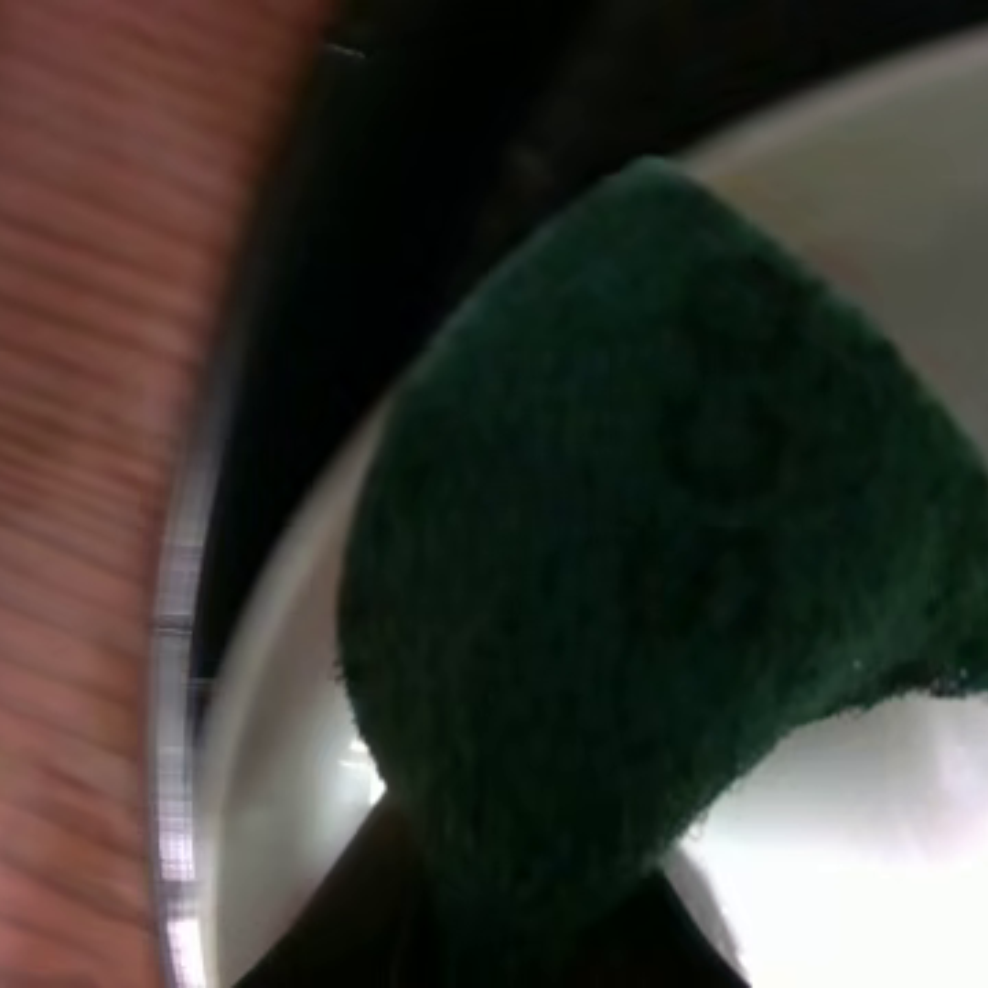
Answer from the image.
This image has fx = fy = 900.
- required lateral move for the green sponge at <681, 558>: right
